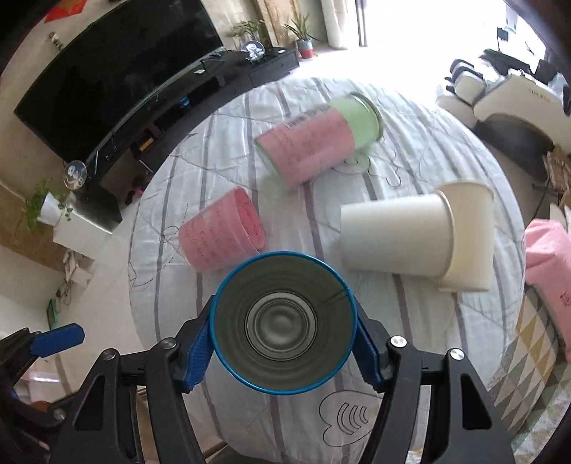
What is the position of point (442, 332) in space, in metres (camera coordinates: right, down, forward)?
(0.146, 0.080, 0.149)

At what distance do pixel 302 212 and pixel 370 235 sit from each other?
89 mm

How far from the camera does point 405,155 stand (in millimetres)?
218

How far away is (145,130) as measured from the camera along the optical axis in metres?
1.108

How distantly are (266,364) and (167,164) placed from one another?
332 mm

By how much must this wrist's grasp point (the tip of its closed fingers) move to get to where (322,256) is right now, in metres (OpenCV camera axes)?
(0.036, -0.026, 0.071)

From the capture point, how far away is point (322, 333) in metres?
0.102

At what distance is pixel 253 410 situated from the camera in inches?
6.34

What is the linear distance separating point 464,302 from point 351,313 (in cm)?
15.9

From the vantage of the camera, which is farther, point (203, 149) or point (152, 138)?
point (152, 138)

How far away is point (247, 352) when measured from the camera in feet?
0.316

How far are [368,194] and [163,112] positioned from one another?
1463 millimetres

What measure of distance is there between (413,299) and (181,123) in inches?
62.64

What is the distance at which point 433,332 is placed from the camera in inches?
5.95

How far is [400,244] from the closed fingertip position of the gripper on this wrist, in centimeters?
9.2

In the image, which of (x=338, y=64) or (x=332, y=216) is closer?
(x=332, y=216)

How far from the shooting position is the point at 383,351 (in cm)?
6.8

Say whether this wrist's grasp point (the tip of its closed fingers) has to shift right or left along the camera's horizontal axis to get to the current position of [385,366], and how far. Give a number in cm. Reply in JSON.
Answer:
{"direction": "right", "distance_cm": 3.6}

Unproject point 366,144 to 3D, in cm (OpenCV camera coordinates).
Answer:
(9.3, -10.9, 21.0)

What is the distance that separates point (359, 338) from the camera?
0.274 ft

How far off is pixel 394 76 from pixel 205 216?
6.818 feet

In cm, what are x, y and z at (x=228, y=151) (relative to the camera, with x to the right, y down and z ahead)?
(-7.2, -12.8, 27.7)

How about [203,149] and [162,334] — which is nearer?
[162,334]

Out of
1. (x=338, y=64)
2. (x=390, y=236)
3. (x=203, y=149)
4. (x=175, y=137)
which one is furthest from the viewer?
(x=338, y=64)

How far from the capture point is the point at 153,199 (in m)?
0.281

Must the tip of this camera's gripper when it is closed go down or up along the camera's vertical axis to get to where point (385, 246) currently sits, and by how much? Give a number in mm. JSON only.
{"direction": "up", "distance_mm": 35}

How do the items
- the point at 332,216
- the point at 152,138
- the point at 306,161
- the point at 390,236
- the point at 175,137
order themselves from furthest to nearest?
the point at 175,137 > the point at 152,138 > the point at 332,216 > the point at 306,161 > the point at 390,236
